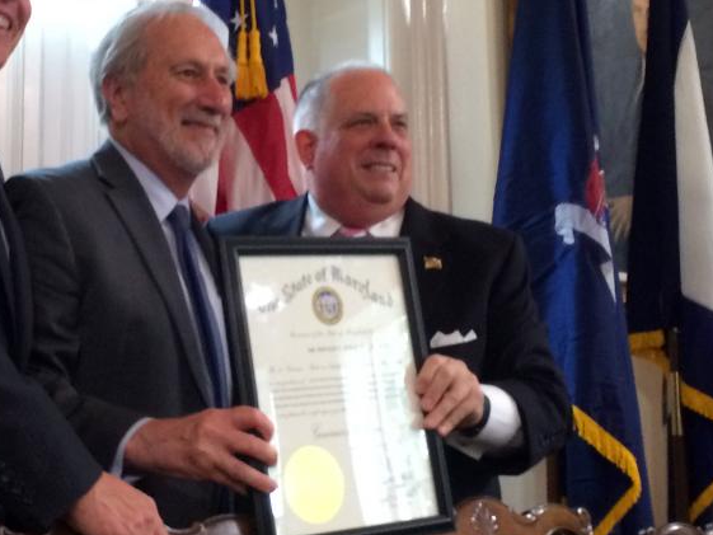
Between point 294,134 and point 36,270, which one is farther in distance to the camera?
point 294,134

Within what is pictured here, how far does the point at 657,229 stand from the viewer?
11.9 feet

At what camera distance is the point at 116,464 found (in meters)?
1.47

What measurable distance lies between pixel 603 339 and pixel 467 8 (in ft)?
3.50

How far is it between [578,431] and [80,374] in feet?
5.83

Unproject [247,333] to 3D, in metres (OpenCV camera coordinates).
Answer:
(-0.13, 0.08, 1.42)

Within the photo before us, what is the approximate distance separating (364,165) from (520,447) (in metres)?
0.61

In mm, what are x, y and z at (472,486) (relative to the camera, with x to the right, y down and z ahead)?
(194, 366, 1981)

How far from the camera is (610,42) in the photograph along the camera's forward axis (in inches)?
151

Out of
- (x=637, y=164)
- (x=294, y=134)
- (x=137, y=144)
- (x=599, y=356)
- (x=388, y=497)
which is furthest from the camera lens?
(x=637, y=164)

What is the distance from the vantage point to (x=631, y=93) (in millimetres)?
3882

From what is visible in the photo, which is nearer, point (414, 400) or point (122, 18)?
point (414, 400)

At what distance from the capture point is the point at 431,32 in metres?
3.31

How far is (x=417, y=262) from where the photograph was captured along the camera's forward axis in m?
2.08

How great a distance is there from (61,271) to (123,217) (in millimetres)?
163

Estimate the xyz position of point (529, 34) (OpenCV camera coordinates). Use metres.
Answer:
(0.48, -0.65, 3.35)

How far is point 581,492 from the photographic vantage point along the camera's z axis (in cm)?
311

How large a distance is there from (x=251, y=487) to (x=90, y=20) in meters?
1.73

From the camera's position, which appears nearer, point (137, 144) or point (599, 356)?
point (137, 144)

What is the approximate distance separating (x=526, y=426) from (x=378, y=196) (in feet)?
1.74

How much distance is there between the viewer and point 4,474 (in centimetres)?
121

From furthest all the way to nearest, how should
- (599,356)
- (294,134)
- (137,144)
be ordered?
(599,356) → (294,134) → (137,144)

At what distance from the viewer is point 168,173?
1.87 metres
